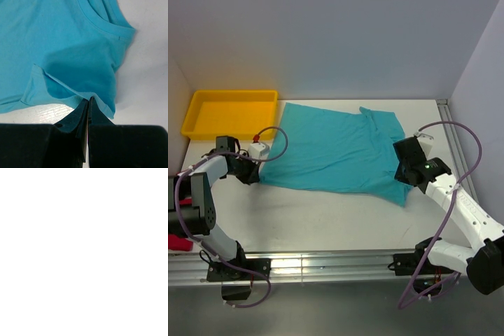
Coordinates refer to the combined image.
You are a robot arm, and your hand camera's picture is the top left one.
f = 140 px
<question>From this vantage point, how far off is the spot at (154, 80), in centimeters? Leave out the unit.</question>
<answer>25.9</answer>
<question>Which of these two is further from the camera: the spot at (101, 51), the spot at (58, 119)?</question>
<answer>spot at (58, 119)</answer>
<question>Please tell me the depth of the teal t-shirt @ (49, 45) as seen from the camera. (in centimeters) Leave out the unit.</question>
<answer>27.1</answer>
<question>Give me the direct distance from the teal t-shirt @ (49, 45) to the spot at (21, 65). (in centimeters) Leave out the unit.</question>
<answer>7.2</answer>
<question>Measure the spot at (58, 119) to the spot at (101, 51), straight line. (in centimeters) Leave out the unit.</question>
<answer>16.9</answer>
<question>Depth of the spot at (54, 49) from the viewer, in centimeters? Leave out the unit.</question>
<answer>27.1</answer>
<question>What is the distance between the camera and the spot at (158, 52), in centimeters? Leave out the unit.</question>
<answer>24.8</answer>
